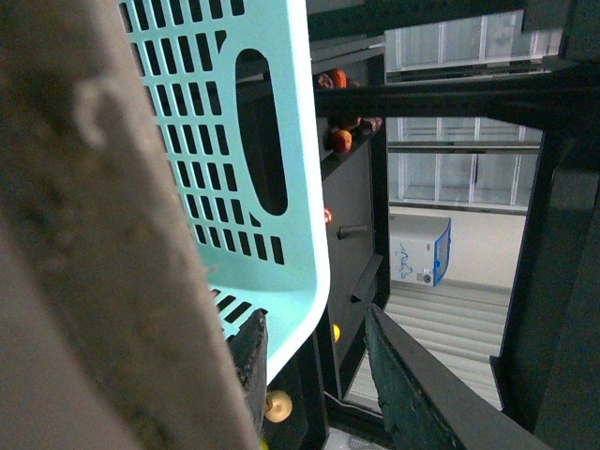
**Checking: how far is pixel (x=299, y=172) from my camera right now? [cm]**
23.6 cm

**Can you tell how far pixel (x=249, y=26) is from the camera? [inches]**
8.3 in

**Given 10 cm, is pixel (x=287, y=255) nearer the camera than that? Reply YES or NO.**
NO

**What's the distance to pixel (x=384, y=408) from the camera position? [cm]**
8.7 cm

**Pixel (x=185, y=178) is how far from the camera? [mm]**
301 mm

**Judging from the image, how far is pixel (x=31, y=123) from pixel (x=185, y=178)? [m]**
0.262 m

